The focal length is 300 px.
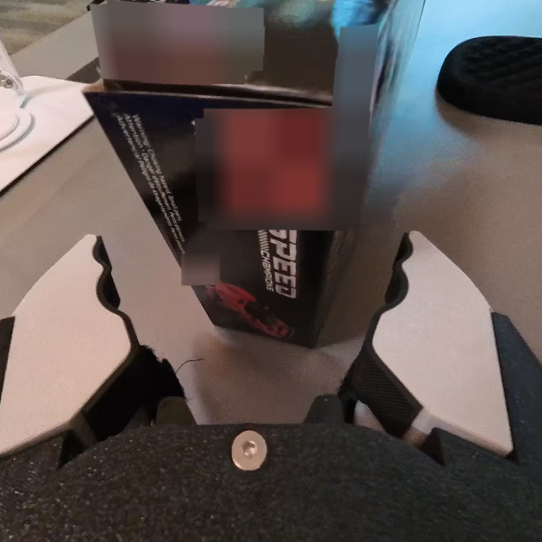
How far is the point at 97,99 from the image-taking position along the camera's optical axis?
6.8cm

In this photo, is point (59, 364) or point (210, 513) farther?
point (59, 364)

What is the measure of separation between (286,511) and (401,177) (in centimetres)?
23.7

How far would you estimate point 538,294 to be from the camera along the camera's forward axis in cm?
18.5

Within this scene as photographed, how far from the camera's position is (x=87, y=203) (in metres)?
0.231

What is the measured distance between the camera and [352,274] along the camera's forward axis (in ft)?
0.634

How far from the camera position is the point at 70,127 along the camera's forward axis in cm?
28.0

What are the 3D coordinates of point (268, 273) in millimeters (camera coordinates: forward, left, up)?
(113, 1, 0)

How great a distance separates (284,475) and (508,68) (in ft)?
1.229

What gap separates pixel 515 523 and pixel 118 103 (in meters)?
0.109

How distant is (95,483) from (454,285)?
0.098 metres

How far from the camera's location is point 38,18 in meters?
2.262

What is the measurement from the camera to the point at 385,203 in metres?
0.221

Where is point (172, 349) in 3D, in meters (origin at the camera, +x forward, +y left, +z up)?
(0.173, 0.057, -0.043)

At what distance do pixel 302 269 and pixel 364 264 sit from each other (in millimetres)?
104

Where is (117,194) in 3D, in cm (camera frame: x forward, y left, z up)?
(23.5, 12.7, 6.4)

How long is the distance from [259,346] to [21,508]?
0.129 metres

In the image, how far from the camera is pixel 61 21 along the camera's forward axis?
2.187 m

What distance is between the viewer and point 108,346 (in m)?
0.072
